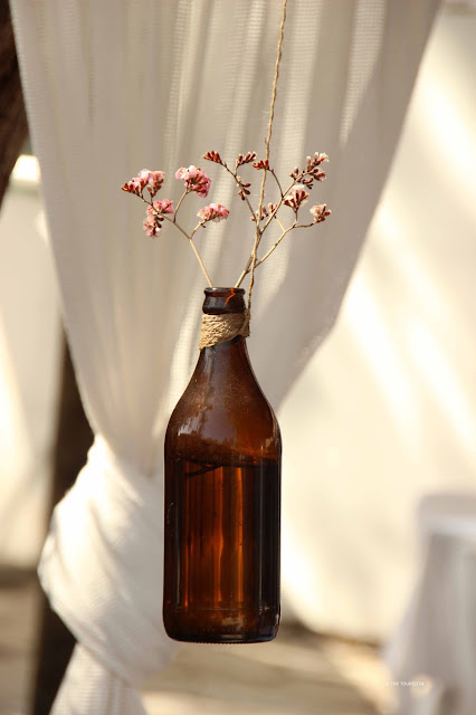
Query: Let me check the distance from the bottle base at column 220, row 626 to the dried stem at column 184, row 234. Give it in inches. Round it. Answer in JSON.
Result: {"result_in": 11}
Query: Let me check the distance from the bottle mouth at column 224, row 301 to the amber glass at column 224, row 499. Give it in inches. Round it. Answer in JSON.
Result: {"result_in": 5}
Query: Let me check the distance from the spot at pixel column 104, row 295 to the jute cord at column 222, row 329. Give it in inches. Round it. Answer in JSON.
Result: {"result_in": 13}
